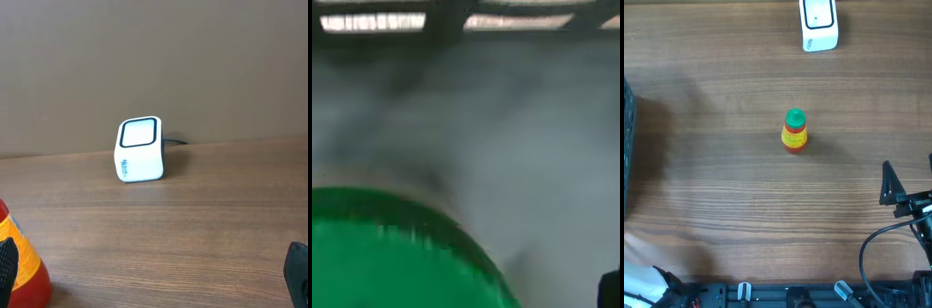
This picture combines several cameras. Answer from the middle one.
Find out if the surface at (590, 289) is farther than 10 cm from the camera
yes
